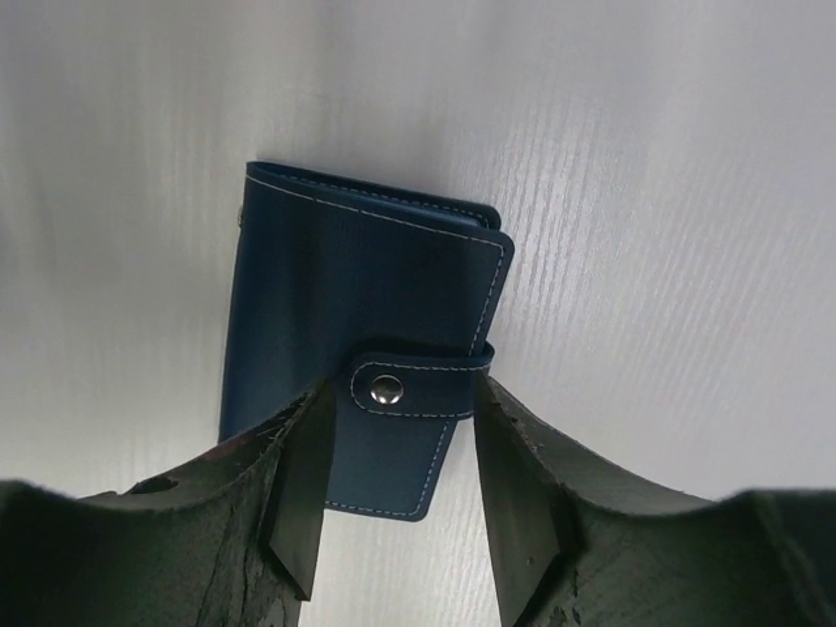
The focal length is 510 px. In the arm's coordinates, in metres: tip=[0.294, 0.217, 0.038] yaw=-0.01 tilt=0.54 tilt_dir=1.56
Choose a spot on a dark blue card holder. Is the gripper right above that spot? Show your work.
Dark blue card holder: pixel (367, 286)
Spot straight below the gripper: (405, 383)
Error right in the picture ≈ -0.011 m
Error up in the picture ≈ 0.029 m
Picture right, in the arm's axes = (cos(yaw), sin(yaw)) = (cos(-0.01), sin(-0.01)) = (1.000, -0.010)
Picture up, in the arm's axes = (-sin(yaw), cos(yaw)) = (0.010, 1.000)
Move = error right × picture right + error up × picture up = -0.011 × (1.000, -0.010) + 0.029 × (0.010, 1.000) = (-0.011, 0.029) m
Target = tip + move = (0.294, 0.217) + (-0.011, 0.029) = (0.283, 0.246) m
Length of the move = √((-0.011)² + 0.029²) = 0.031 m
Lined up (within 0.02 m)? 0.031 ≥ 0.02, so no
